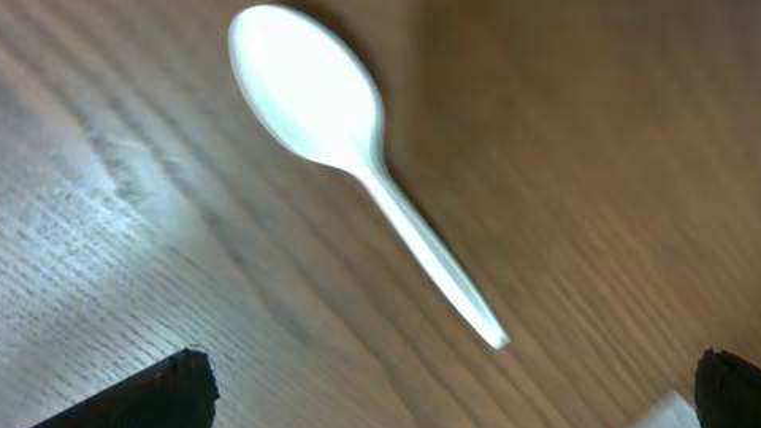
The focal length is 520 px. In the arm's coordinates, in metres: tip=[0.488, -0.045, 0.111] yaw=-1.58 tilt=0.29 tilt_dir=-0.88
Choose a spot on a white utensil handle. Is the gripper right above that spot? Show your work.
White utensil handle: pixel (436, 260)
Spot straight below the gripper: (381, 202)
Offset right in the image ≈ 0.023 m
Offset up in the image ≈ -0.026 m
Image right, in the arm's axes = (cos(yaw), sin(yaw)) = (cos(-1.58), sin(-1.58)) = (-0.009, -1.000)
Image up, in the arm's axes = (-sin(yaw), cos(yaw)) = (1.000, -0.009)
Move = offset right · image right + offset up · image up = 0.023 · (-0.009, -1.000) + (-0.026) · (1.000, -0.009) = (-0.026, -0.023) m
New position = tip + move = (0.488, -0.045) + (-0.026, -0.023) = (0.462, -0.068) m
Distance to move = √((-0.026)² + (-0.023)²) = 0.035 m
Lined up (within 0.02 m)? 0.035 ≥ 0.02, so no
